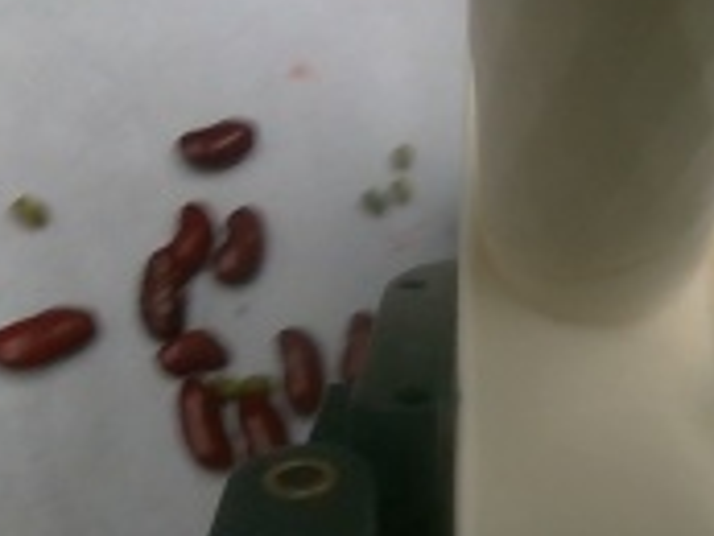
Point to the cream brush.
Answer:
[600,129]

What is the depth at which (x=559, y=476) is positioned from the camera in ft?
0.259

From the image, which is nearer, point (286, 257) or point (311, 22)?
point (286, 257)

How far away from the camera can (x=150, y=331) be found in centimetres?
15.6

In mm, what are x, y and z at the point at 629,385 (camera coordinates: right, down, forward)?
(26, 11, 83)

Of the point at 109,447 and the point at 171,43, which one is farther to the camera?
the point at 171,43

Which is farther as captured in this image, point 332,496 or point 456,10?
point 456,10

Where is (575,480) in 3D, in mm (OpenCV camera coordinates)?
(20, 19, 78)

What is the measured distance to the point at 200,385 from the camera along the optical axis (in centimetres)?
15.2

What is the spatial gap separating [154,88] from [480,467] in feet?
0.409

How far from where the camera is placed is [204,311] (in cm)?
16.1

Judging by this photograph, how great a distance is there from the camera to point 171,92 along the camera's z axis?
18.3 cm

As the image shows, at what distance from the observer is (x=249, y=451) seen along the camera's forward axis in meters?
0.150

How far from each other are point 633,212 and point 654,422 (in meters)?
0.020

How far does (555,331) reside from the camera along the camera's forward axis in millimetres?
88

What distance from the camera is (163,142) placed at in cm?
17.7

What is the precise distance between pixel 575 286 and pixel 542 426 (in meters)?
0.016
